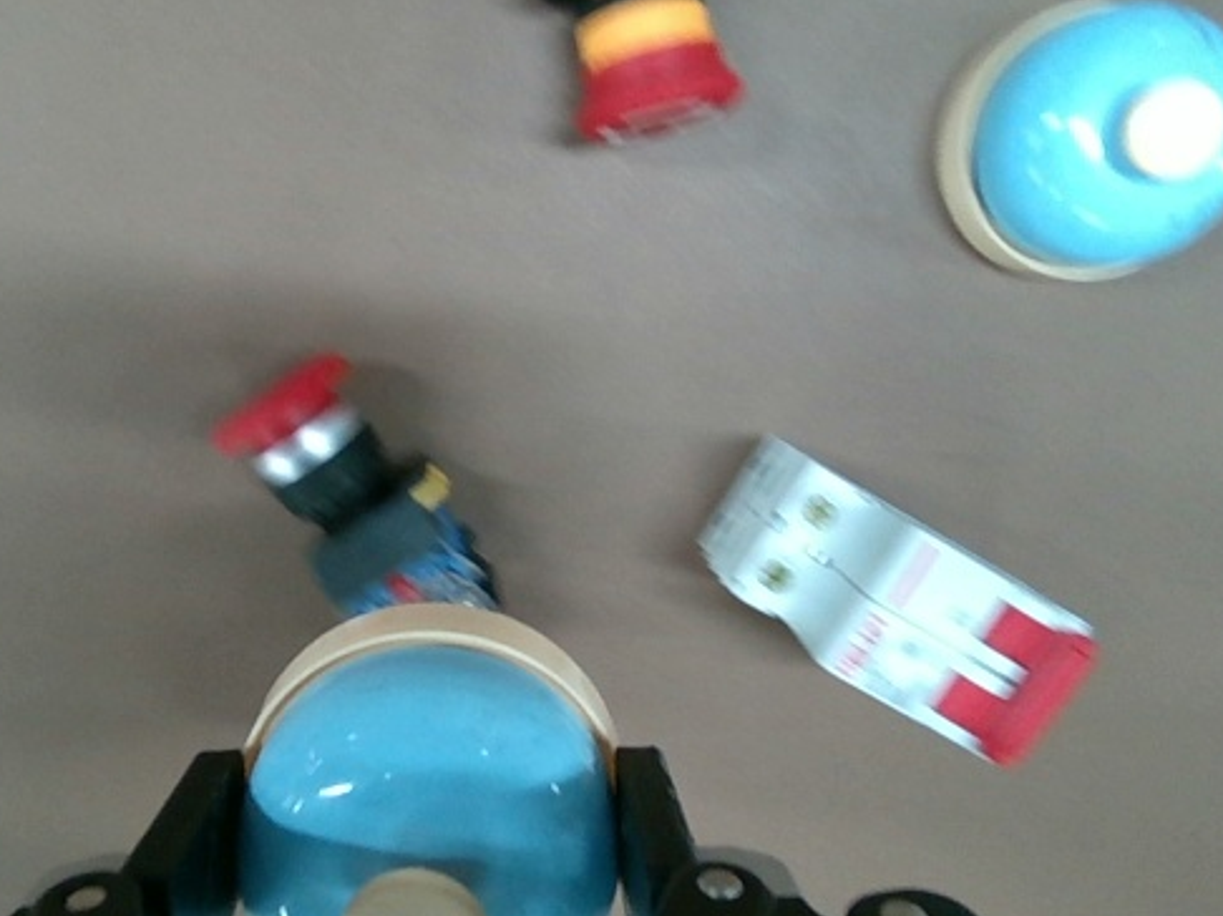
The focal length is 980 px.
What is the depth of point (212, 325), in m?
0.254
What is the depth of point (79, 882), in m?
0.114
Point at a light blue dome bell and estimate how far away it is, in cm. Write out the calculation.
Pixel: (1103, 129)
Endpoints: (1099, 1), (1099, 278)
Size in the image = 278 - 1 = 277 px
Real size ~ 6.2 cm
Depth = focal length * real size / size in the image = 980 * 6.2 / 277 = 21.9 cm
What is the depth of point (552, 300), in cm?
25.3
